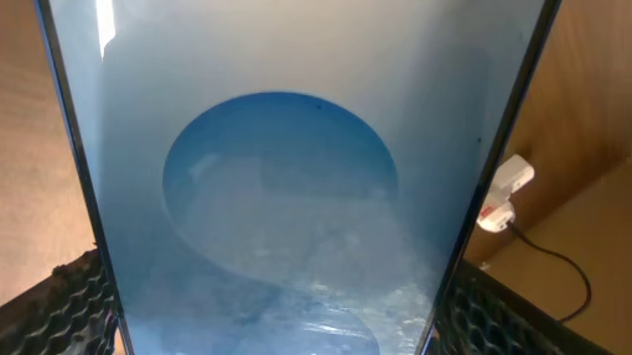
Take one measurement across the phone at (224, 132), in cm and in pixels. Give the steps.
Real size ≈ 7.6 cm
Edges: (68, 132), (507, 132)
Size in the image = 507 - 68 = 439 px
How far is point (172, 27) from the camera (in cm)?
6.1
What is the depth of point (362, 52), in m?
0.062
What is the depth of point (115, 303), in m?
0.088
